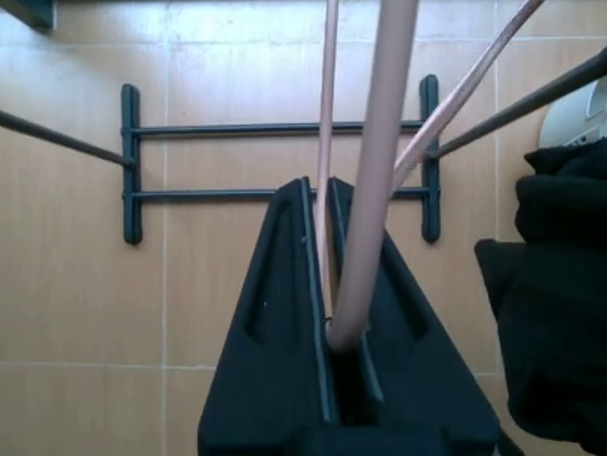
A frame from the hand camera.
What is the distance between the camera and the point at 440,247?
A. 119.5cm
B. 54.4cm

A

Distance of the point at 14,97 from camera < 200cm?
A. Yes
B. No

A

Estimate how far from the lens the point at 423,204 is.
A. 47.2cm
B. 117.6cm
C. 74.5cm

B

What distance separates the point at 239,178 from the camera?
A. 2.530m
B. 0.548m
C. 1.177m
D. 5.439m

C

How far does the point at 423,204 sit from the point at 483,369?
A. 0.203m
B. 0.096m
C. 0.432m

C

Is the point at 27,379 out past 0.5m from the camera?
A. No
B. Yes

B

